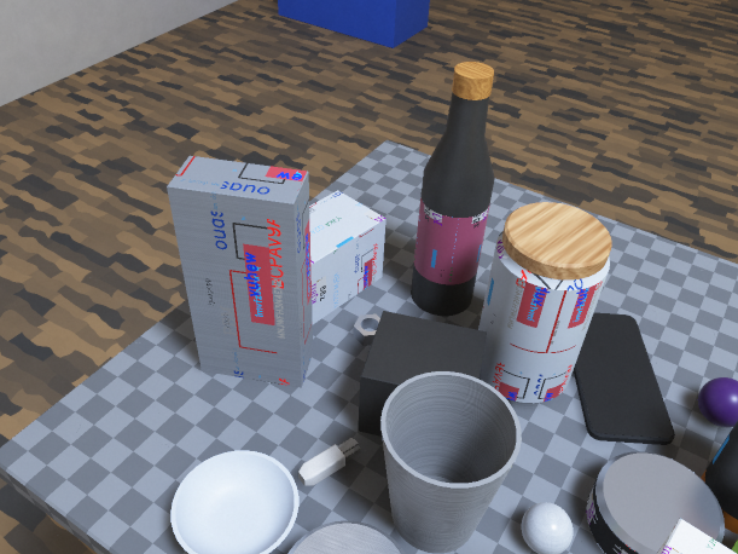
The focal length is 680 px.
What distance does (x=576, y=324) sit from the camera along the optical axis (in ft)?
1.66

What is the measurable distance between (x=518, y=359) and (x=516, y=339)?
0.82 inches

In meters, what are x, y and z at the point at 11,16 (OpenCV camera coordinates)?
(-1.304, -0.949, 2.463)

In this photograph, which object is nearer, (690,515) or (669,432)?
(690,515)

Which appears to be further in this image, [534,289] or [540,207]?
[540,207]

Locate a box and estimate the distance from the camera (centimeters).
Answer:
(247, 266), 48.9 centimeters

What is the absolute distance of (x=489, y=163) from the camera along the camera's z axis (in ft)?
1.82

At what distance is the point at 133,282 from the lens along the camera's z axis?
1854 mm

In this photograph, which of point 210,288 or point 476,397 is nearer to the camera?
point 476,397

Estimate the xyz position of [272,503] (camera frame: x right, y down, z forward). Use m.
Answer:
(-0.069, 0.161, 0.484)

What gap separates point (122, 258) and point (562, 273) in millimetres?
1680

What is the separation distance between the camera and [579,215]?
51.0 centimetres

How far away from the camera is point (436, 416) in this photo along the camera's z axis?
1.551ft

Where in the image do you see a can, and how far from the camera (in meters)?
[648,506], 0.461 meters

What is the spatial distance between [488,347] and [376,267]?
15.8 cm

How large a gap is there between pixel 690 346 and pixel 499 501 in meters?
0.26

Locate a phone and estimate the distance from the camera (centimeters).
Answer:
(620, 385), 57.5 centimeters

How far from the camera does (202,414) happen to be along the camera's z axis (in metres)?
0.55

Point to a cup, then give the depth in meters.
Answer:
[446, 448], 0.489 meters

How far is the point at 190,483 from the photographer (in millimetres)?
475

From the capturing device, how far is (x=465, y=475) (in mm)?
492
